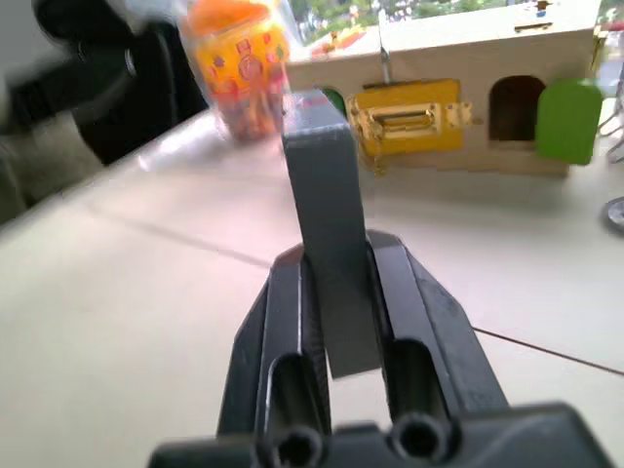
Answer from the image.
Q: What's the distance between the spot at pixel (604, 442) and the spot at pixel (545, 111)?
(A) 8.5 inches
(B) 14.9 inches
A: A
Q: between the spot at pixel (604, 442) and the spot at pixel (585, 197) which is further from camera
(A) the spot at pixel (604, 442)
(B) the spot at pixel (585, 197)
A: B
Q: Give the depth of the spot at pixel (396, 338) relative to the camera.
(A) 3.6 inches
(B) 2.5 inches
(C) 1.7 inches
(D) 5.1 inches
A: B
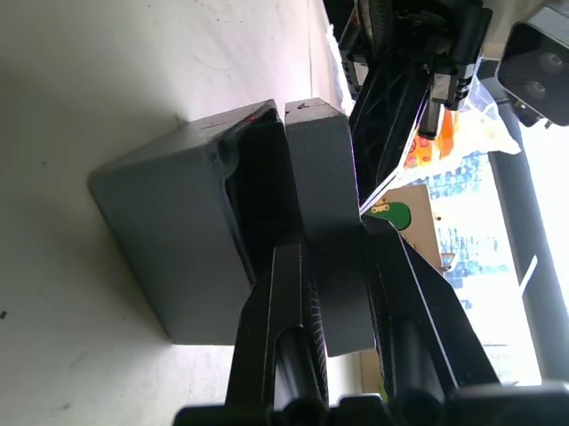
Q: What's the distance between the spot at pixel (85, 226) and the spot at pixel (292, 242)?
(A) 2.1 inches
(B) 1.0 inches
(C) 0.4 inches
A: A
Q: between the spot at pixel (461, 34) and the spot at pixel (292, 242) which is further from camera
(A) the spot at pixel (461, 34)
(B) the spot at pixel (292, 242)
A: A
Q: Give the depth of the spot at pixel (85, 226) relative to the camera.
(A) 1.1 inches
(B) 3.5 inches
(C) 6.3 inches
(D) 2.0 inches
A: B
